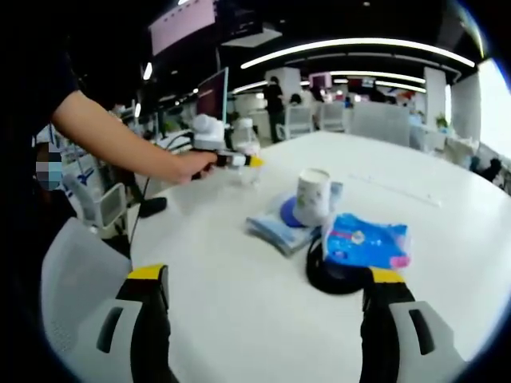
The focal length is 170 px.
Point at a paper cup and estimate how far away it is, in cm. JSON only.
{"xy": [311, 211], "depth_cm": 26.8}
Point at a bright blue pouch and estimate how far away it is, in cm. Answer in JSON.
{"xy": [354, 241], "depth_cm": 19.8}
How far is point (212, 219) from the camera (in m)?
0.35
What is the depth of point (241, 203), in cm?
39.5
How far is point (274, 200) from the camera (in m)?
0.38
